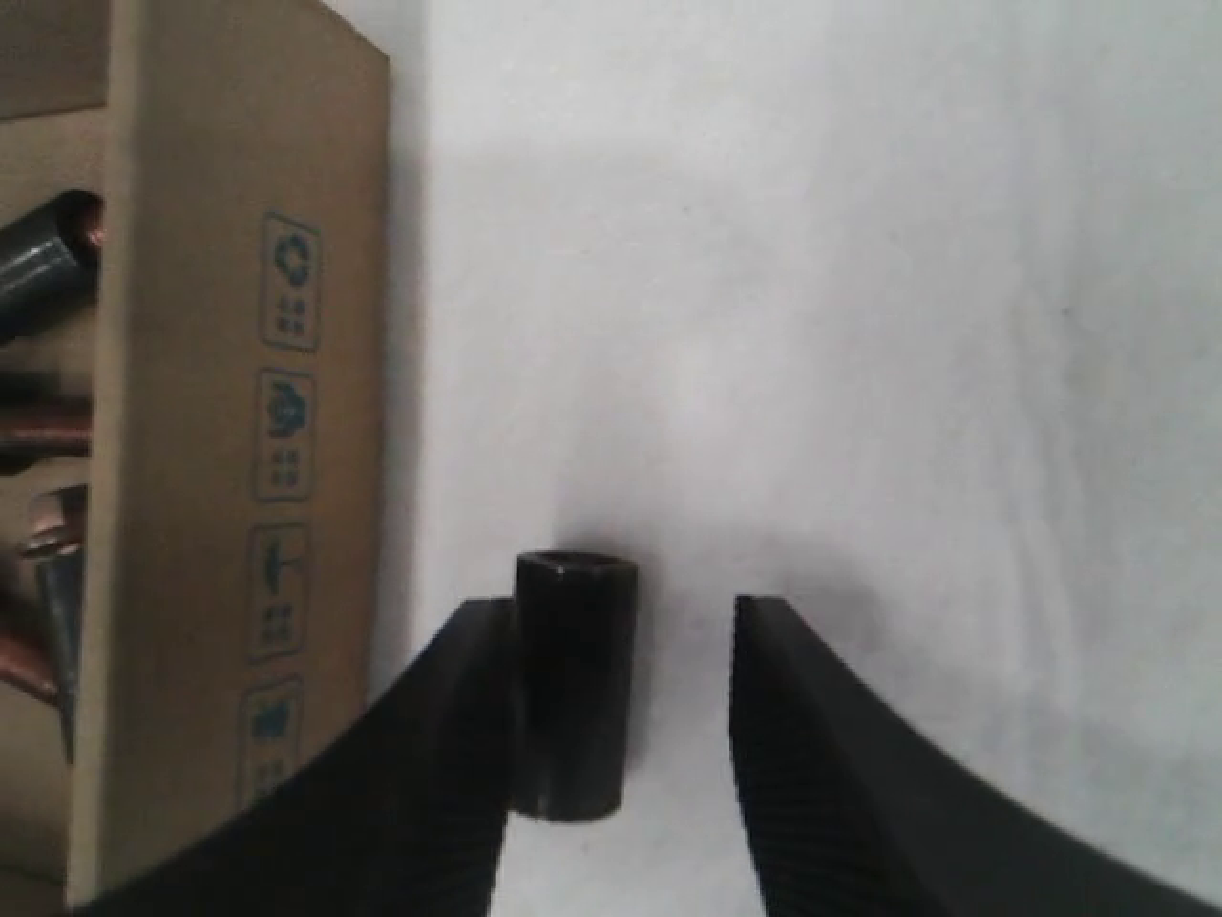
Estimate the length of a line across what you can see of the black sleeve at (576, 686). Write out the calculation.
True span ≈ 1.5 cm
Edge pixels: (523, 686), (630, 687)
Span in pixels = sqrt((630 - 523)^2 + (687 - 686)^2) = 107 px
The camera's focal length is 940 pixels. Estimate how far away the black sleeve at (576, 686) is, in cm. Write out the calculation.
Distance from the camera = focal length * true span / span in pixels = 940 * 1.5 / 107 = 13.2 cm
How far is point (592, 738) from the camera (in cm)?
13.0
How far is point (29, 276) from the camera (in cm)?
16.2
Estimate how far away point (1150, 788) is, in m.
0.117
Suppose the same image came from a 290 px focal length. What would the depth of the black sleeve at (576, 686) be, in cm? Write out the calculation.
Distance from the camera = focal length * true span / span in pixels = 290 * 1.5 / 107 = 4.1 cm
